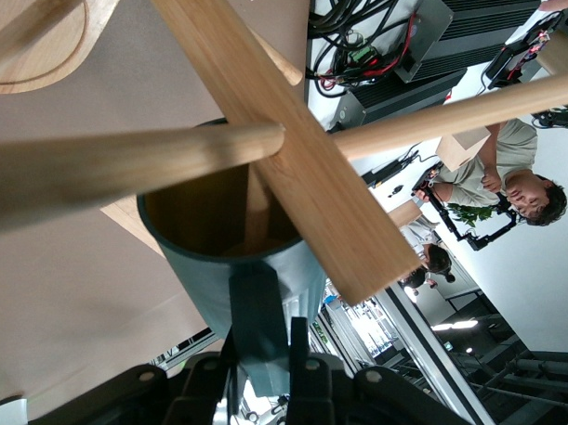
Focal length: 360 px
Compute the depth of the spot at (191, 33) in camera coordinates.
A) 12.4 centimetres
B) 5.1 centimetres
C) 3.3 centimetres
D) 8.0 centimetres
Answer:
A)
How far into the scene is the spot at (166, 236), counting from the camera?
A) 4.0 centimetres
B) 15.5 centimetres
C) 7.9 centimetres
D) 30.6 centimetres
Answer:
B)
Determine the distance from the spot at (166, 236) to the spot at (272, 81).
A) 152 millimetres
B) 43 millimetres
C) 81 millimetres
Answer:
C)
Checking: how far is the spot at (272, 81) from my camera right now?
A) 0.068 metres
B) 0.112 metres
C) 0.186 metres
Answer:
B)
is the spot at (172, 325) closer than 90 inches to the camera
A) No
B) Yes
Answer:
B)
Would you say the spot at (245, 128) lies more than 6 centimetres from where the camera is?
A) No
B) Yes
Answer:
B)
